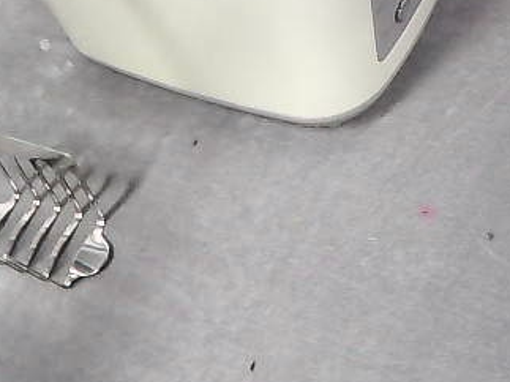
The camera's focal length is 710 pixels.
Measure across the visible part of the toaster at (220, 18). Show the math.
Physical size: about 23.7 cm
Opposite edges: (57, 18), (428, 18)
Size in the image = 428 - 57 = 371 px
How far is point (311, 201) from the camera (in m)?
0.43
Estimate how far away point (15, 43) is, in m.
0.58
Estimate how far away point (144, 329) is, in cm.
43.5
